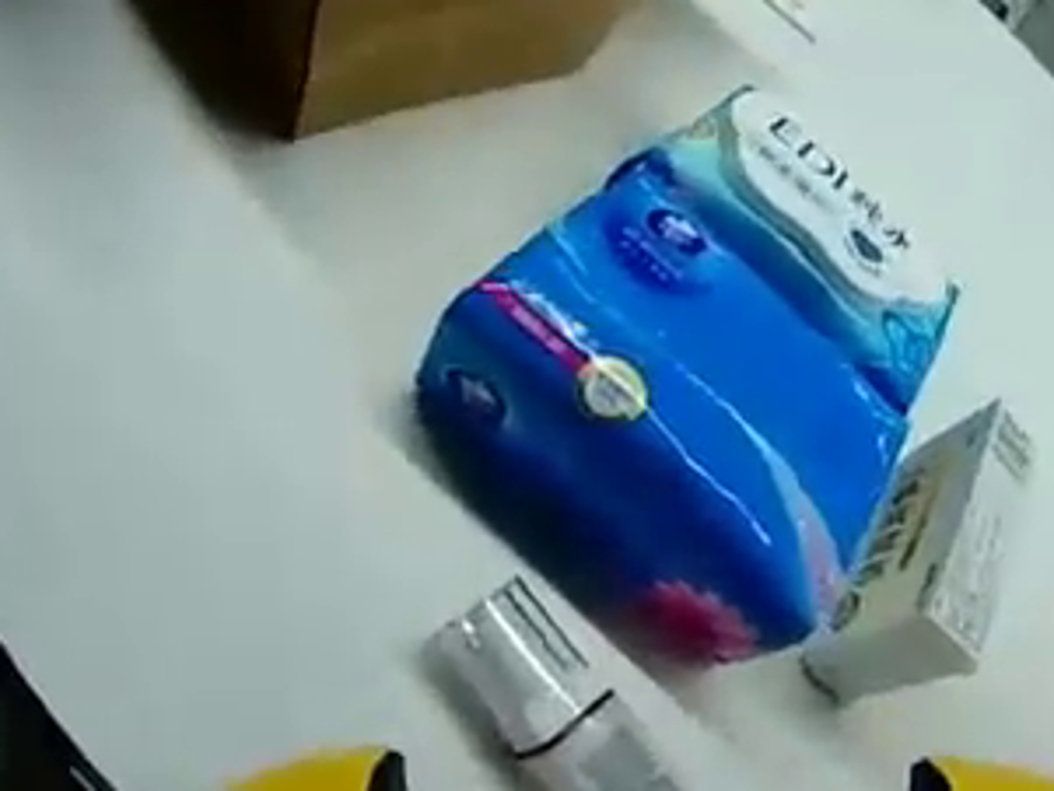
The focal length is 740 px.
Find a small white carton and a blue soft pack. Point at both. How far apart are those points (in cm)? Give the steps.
Small white carton: pixel (912, 614), depth ≈ 21.0 cm
Blue soft pack: pixel (632, 404), depth ≈ 19.3 cm
Offset in the image plane ≈ 10.7 cm
Depth offset = 21.0 - 19.3 = 1.7 cm
Distance = sqrt(offset in the image plane^2 + depth offset^2) = sqrt(10.7^2 + 1.7^2) = 10.8 cm
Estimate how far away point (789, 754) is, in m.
0.237
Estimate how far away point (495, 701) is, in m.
0.180
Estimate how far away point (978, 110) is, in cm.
58.0
